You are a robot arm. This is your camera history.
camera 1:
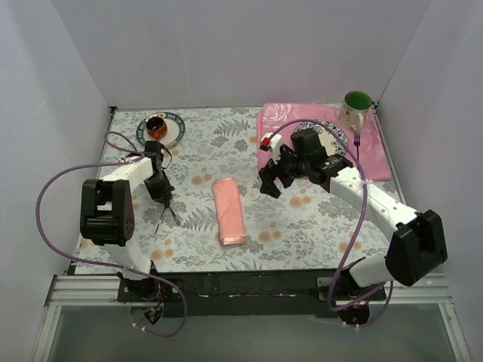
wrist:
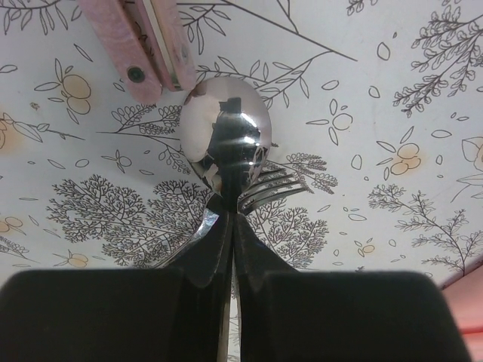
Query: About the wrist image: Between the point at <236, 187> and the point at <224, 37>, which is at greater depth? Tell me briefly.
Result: The point at <236, 187> sits farther back.
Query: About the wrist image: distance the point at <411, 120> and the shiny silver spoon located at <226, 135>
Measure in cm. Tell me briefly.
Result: 7.8 centimetres or so.
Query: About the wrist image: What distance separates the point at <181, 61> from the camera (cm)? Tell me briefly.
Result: Somewhere near 9.7 centimetres.
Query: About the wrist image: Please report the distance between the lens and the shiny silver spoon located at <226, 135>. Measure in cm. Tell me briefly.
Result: It's 11.9 centimetres away.
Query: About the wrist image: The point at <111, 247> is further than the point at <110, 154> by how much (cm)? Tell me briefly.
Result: by 4.4 centimetres
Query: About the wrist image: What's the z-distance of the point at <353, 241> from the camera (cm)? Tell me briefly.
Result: I'd say 17.6 centimetres.
